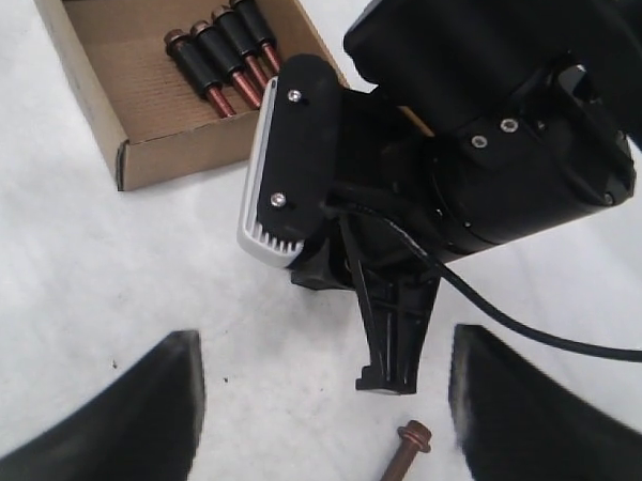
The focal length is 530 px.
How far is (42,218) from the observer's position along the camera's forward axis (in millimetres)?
287

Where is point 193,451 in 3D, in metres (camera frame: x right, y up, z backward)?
(-0.026, -0.043, -0.112)

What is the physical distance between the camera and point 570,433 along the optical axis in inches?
2.97

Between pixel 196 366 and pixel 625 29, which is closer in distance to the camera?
pixel 196 366

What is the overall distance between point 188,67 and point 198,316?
0.163 meters

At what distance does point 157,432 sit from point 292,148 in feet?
0.340

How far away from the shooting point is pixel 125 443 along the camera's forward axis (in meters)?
0.078

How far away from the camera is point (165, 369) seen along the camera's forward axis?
0.097 meters

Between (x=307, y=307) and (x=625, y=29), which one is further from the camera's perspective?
(x=307, y=307)

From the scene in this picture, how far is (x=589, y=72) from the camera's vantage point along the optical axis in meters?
0.142

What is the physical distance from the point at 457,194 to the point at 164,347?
0.388 ft

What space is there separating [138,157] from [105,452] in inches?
9.01

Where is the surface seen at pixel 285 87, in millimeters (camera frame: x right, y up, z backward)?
(-12, 52, -177)

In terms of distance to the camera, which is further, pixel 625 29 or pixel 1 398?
pixel 1 398

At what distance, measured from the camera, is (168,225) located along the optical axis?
0.309 m

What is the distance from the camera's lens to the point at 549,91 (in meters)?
0.157

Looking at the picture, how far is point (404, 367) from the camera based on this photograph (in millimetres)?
216

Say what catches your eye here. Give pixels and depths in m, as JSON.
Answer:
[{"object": "loose bolt", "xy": [402, 466], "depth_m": 0.288}]
